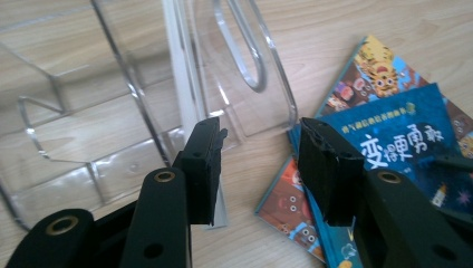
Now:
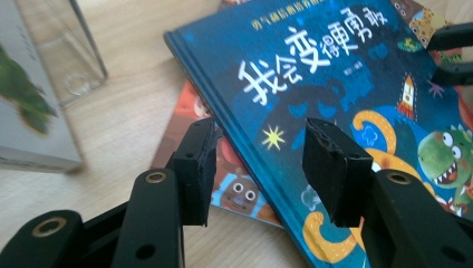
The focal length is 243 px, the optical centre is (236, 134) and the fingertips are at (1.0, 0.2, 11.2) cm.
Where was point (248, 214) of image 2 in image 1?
[307, 249]
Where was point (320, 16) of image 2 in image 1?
[391, 128]
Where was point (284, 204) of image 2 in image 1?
[330, 250]
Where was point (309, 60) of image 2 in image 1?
[373, 161]
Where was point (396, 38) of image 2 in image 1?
[445, 153]
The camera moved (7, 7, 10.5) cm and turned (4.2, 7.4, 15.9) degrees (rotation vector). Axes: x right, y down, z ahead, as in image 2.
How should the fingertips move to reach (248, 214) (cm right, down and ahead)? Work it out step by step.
In image 1: (307, 249)
Lens distortion: small
Without the rotation = (307, 249) rotated by (-4.2, -7.4, -15.9) degrees = (307, 247)
Disparity in x = 307 − 248 = 59 px
Pixels from centre = 307 − 236 = 71 px
Depth = (focal length × move right − pixels from centre × move ahead) ÷ disparity = (243 × 7 − 71 × 10.5) ÷ 59 = (1701 − 745.5) ÷ 59 = 955.5 ÷ 59 = 16.2 cm
Right of the camera = (x − centre x) × depth ÷ focal length = (248 − 236) × 16.2 ÷ 243 = 0.8 cm
Down from the camera = (y − centre y) × depth ÷ focal length = (214 − 134) × 16.2 ÷ 243 = 5.3 cm
From the fingertips = (right, down, depth) − fingertips = (0.8, 5.3, 16.2) − (1.0, 0.2, 11.2) = (-0.2, 5.1, 5.0) cm
Between the fingers? no
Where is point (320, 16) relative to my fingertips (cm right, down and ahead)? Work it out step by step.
In image 1: (391, 128)
Lens distortion: small
Without the rotation = (391, 128) rotated by (-4.2, -7.4, -15.9) degrees = (345, 110)
Disparity in y = 110 − 16 = 94 px
Pixels from centre = 110 − 134 = -24 px
Depth = (focal length × move down − pixels from centre × move ahead) ÷ disparity = (243 × 7 − (-24) × 10.5) ÷ 94 = (1701 − (-252)) ÷ 94 = 1953 ÷ 94 = 20.8 cm
Right of the camera = (x − centre x) × depth ÷ focal length = (320 − 236) × 20.8 ÷ 243 = 7.2 cm
Down from the camera = (y − centre y) × depth ÷ focal length = (16 − 134) × 20.8 ÷ 243 = -10.1 cm
From the fingertips = (right, down, depth) − fingertips = (7.2, -10.1, 20.8) − (1.0, 0.2, 11.2) = (6.2, -10.3, 9.6) cm
Between the fingers? no
